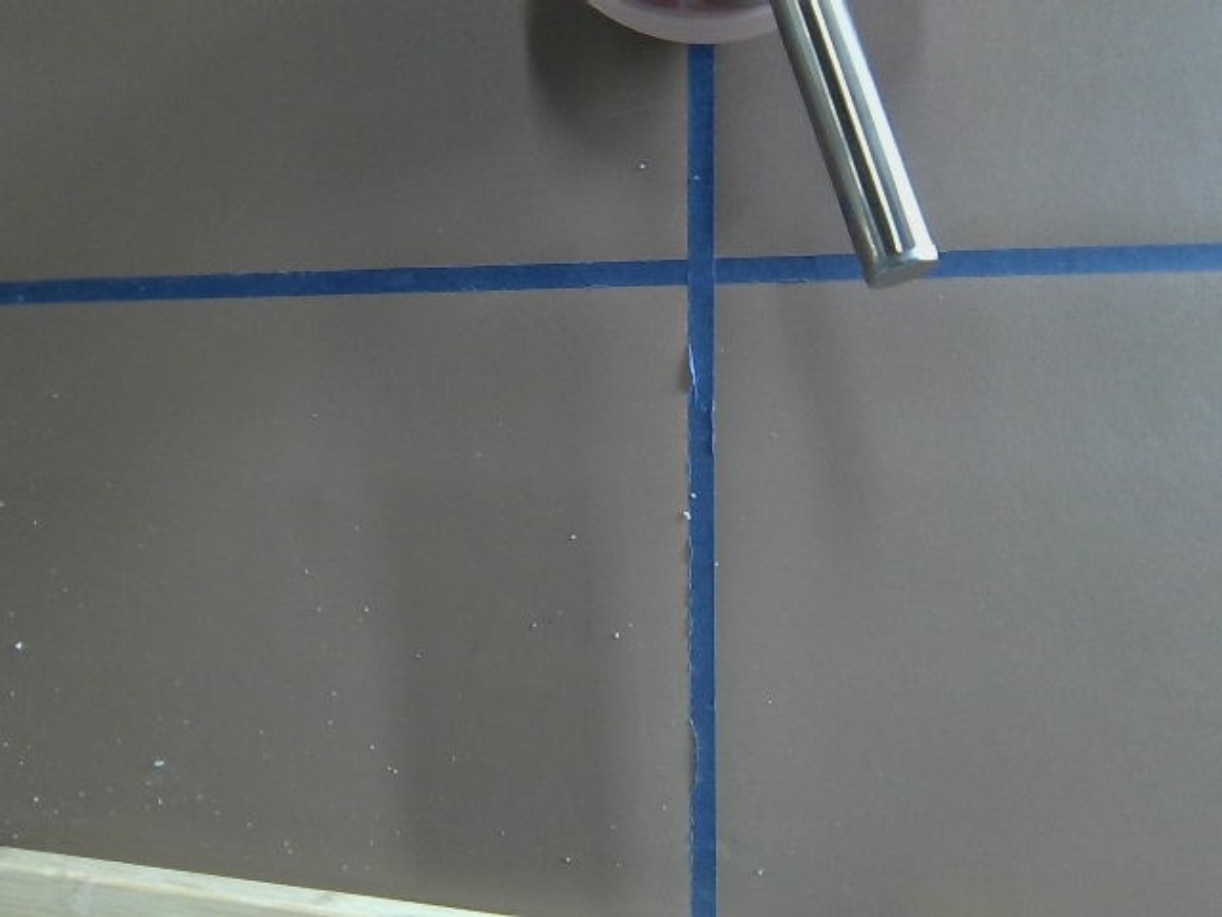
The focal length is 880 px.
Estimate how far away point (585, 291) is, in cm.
35.0
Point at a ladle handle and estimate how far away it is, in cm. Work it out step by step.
Position in the image: (888, 230)
Opposite edges: (821, 147), (887, 122)
Size in the image = √((887 − 821)² + (147 − 122)²) = 71 px
True size ≈ 1.8 cm
Depth = focal length × true size / size in the image = 880 × 1.8 / 71 = 22.3 cm
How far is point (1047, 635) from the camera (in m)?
0.336
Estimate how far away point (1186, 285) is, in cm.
32.6
